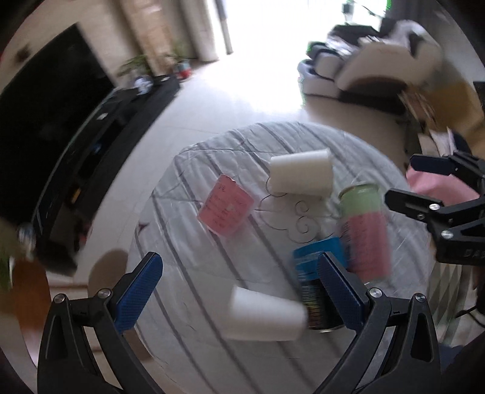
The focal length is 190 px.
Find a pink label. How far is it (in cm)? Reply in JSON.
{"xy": [228, 204], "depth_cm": 23.1}
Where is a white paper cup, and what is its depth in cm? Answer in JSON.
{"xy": [256, 316], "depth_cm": 16.9}
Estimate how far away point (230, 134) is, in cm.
35.3
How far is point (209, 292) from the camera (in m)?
0.239
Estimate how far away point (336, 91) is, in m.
1.248
